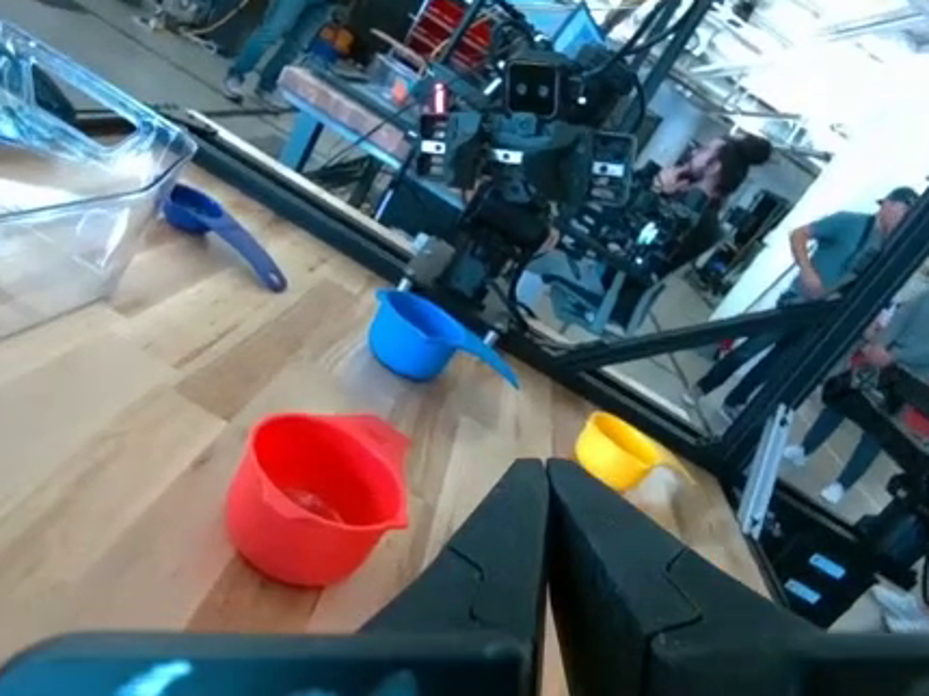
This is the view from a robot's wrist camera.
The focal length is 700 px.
What width must the gripper clear to close on the red measuring cup at column 281, row 526? Roughly is fine. Say it as you would aloud. Eight centimetres
how far between the yellow bowl at column 618, row 452 and the red measuring cup at column 281, row 526
Roughly is fine. Say it as you would aloud. Thirty-six centimetres
Need the closer of the yellow bowl at column 618, row 452 and the red measuring cup at column 281, row 526 to the camera. The red measuring cup
